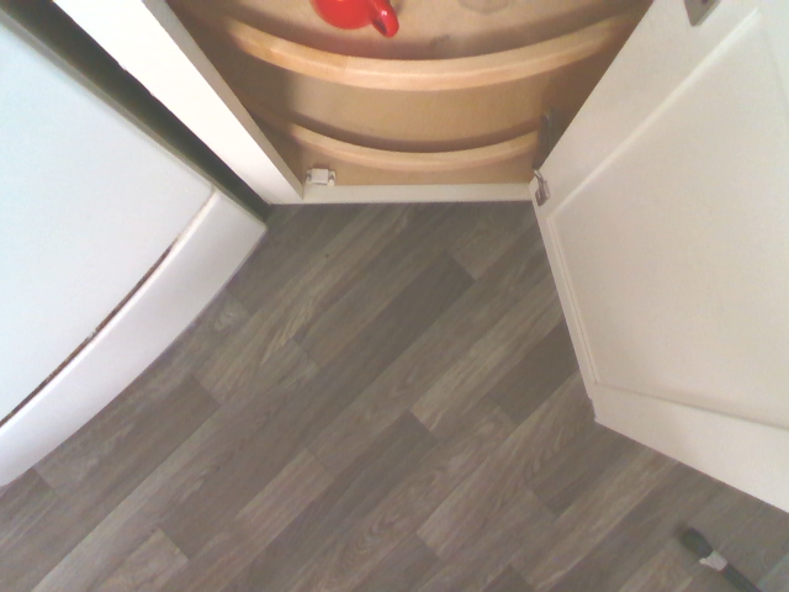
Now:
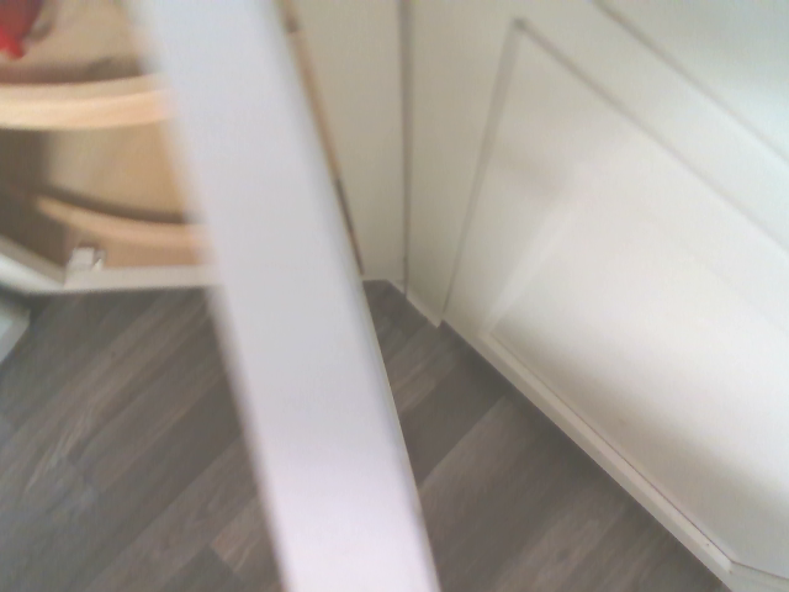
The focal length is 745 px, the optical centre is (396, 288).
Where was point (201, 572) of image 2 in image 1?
[404, 430]
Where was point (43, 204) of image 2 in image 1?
[297, 130]
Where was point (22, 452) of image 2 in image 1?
[257, 332]
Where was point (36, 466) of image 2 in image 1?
[268, 344]
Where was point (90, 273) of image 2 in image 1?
[325, 188]
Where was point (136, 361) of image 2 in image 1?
[346, 262]
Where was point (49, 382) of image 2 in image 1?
[276, 277]
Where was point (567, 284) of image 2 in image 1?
out of view
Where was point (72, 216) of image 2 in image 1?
[322, 143]
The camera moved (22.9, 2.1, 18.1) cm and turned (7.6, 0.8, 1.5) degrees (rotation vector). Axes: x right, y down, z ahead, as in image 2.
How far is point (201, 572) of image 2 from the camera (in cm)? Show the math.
Same point in image 1: (404, 430)
Lens distortion: small
With the camera's turn undone = (404, 430) rotated by (-7.6, -0.8, -1.5) degrees = (399, 536)
Disparity in x = 399 - 201 = 198 px
Pixels from centre = 399 - 396 = 3 px
Depth = (focal length × move right - pixels from centre × move ahead) / disparity = (745 × 22.9 - 3 × 18.1) / 198 = (17060.5 - 54.3) / 198 = 17006.2 / 198 = 85.9 cm
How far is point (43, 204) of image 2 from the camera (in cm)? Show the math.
Same point in image 1: (297, 130)
Lens distortion: small
With the camera's turn undone = (297, 130) rotated by (-7.6, -0.8, -1.5) degrees = (286, 234)
Disparity in x = 286 - 43 = 243 px
Pixels from centre = 286 - 396 = -110 px
Depth = (focal length × move right - pixels from centre × move ahead) / disparity = (745 × 22.9 - (-110) × 18.1) / 243 = (17060.5 - (-1991)) / 243 = 19051.5 / 243 = 78.4 cm
